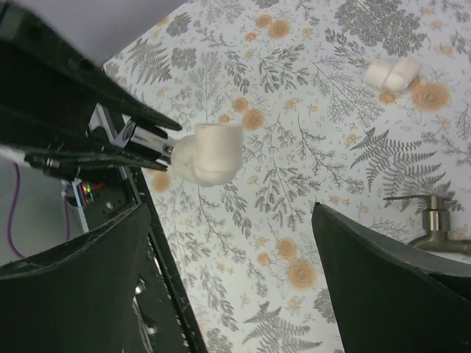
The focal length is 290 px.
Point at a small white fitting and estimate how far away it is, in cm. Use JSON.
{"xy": [381, 75], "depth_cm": 40.9}
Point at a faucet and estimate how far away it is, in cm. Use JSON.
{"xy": [436, 215], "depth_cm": 34.7}
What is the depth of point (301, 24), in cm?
51.5
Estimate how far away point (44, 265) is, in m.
0.075
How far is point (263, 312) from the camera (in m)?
0.415
